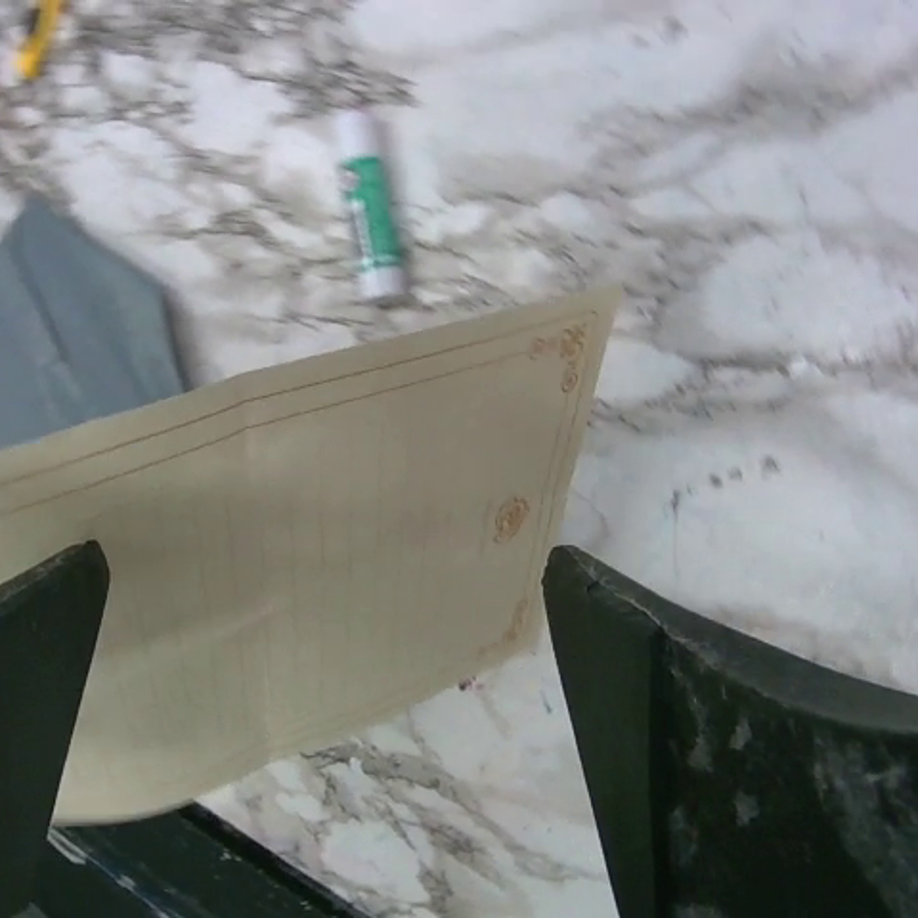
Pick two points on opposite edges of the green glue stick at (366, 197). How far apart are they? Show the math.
Actual span ≈ 8.4 cm
Edges: (351, 111), (385, 298)
Apparent span = √((385 − 351)² + (298 − 111)²) = 190 px
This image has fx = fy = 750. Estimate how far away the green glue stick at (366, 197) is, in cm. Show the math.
Distance from the camera = focal length × actual span ÷ apparent span = 750 × 8.4 ÷ 190 = 33.2 cm
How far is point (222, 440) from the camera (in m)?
0.157
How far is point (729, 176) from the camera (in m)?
0.275
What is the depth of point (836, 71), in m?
0.258
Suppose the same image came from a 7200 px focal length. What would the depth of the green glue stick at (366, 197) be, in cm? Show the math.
Distance from the camera = focal length × actual span ÷ apparent span = 7200 × 8.4 ÷ 190 = 318.3 cm
